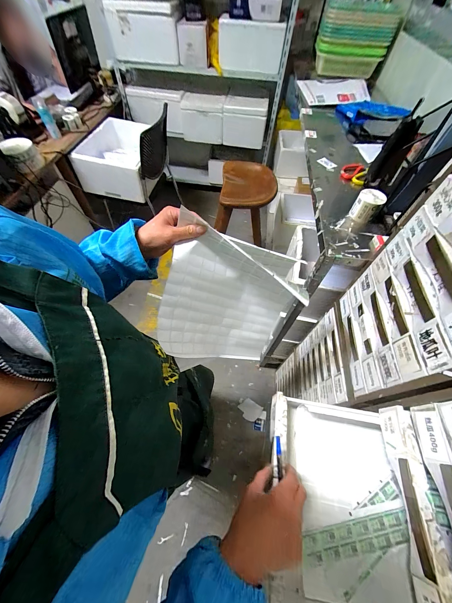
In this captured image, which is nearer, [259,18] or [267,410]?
[267,410]

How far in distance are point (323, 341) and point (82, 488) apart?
71.9cm

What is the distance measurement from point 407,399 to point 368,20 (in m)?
1.727

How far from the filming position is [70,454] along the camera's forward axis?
170 mm

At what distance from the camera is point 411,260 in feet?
1.352

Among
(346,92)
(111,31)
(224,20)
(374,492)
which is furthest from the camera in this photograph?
(111,31)

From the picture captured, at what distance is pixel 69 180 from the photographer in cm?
151.3

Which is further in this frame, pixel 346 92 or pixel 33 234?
pixel 346 92

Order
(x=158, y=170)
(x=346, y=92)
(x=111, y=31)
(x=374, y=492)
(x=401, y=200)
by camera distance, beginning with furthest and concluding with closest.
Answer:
(x=111, y=31), (x=158, y=170), (x=346, y=92), (x=401, y=200), (x=374, y=492)

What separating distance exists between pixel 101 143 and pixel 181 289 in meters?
1.766

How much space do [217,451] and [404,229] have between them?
4.177ft

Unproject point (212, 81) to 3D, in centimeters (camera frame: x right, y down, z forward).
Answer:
(-8.9, -146.4, 148.8)

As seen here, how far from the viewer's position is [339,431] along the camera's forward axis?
1.419 feet

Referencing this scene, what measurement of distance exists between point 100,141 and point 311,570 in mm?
2182

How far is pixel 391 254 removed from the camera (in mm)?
467

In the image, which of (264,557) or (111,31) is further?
(111,31)

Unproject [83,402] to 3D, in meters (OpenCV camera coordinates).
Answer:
(-0.122, 0.086, 0.191)

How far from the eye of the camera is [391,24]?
111.4 centimetres

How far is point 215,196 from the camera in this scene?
2190 millimetres

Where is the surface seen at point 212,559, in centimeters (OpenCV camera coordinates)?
(-1.6, 29.9, 25.9)

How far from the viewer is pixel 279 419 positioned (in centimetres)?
40.1

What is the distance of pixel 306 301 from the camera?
426 millimetres

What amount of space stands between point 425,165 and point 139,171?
4.585 ft
